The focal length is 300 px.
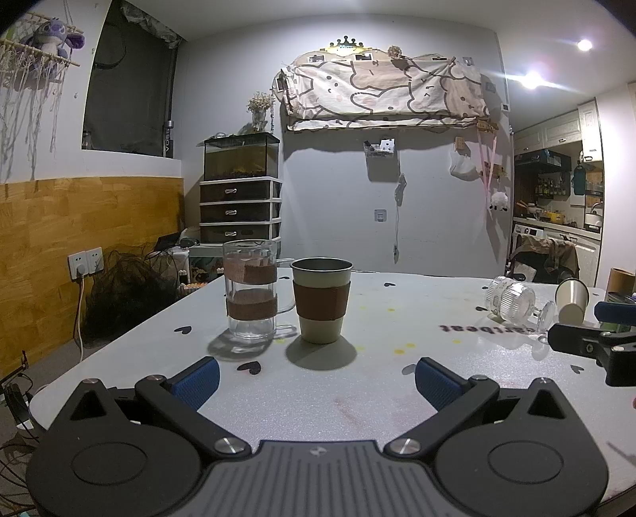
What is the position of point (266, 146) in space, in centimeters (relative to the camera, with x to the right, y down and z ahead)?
(-21.5, -60.0, 112.7)

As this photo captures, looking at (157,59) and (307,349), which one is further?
(157,59)

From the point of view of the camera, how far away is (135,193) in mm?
1057

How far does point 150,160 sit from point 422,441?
58.52 inches

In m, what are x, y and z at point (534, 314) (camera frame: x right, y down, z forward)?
(0.368, 0.041, 0.402)

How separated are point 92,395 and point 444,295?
0.63 metres

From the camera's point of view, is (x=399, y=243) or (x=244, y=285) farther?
(x=399, y=243)

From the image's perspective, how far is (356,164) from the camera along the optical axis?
1.25 metres

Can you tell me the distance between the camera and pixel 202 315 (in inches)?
18.96

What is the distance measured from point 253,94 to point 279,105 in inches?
6.30

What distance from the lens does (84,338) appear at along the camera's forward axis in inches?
29.07

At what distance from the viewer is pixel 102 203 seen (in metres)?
0.87

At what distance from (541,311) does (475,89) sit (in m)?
1.19

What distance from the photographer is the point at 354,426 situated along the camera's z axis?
24.3 cm

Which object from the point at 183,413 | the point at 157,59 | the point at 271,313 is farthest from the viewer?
the point at 157,59

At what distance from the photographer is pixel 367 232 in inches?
52.69

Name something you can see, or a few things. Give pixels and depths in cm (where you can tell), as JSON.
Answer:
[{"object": "glass mug", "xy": [251, 288]}, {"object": "brown sleeve", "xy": [322, 304], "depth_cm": 37.3}]

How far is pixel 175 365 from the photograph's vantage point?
0.33 metres
